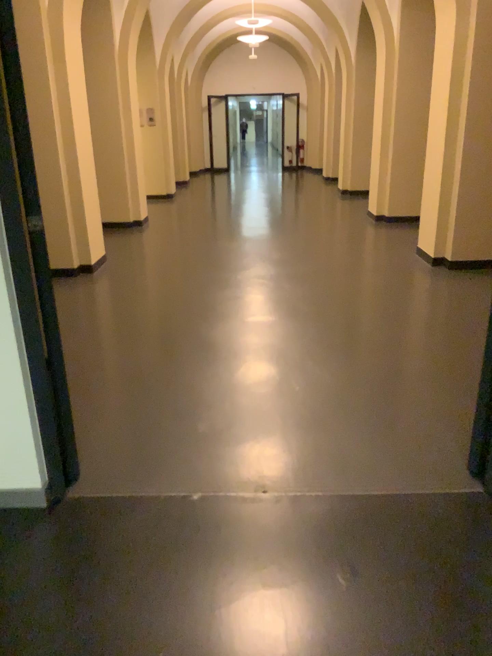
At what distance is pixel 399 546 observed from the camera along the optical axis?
192 cm

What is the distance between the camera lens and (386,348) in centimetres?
359

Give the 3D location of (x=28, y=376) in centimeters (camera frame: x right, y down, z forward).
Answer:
(-79, 20, 199)

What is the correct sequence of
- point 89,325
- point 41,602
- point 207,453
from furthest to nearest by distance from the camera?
point 89,325 → point 207,453 → point 41,602

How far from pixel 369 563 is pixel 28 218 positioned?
5.47 ft

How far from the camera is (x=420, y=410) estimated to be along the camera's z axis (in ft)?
9.27

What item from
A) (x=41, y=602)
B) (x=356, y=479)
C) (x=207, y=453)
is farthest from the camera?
(x=207, y=453)

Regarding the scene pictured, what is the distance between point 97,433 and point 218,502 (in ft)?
2.72

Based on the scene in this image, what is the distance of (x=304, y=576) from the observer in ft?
5.90

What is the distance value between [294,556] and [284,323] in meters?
2.36

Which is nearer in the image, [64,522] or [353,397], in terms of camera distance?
[64,522]

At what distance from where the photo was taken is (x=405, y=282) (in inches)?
196

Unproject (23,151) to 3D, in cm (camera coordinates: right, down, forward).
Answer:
(-76, -58, 187)

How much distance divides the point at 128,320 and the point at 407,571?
9.62 feet

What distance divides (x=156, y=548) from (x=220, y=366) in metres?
1.59

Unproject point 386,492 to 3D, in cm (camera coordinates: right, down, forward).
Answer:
(57, 69, 221)

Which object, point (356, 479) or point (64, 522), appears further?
point (356, 479)

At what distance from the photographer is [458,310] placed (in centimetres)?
423

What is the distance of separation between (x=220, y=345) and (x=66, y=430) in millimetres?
1650

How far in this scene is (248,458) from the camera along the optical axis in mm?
2467

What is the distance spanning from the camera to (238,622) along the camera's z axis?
64.4 inches

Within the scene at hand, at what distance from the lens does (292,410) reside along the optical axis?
288 cm

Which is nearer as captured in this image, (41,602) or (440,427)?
(41,602)
